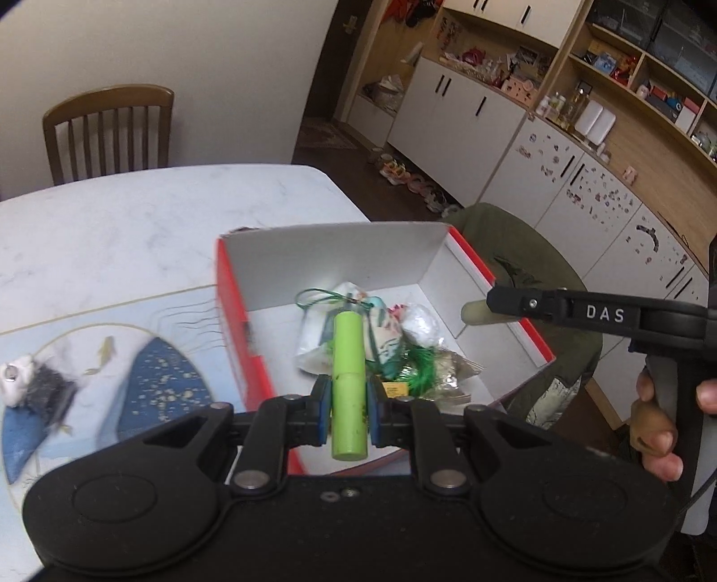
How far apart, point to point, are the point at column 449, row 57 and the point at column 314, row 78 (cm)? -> Estimated: 120.2cm.
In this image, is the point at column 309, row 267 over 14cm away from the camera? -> Yes
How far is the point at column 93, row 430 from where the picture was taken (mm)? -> The depth is 216mm.
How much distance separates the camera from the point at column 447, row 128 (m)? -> Around 1.970m.
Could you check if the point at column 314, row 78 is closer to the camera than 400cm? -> Yes
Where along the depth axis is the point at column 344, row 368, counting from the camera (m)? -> Depth: 0.156m.
